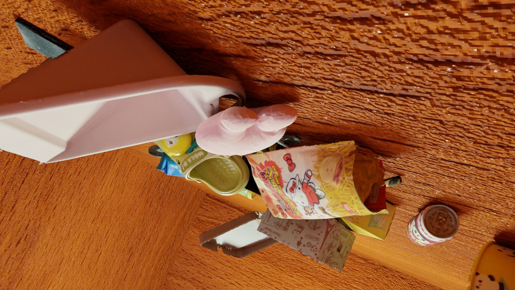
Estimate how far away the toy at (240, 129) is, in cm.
46.6
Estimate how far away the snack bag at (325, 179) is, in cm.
52.0
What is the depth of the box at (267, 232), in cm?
72.1
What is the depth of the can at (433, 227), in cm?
59.0
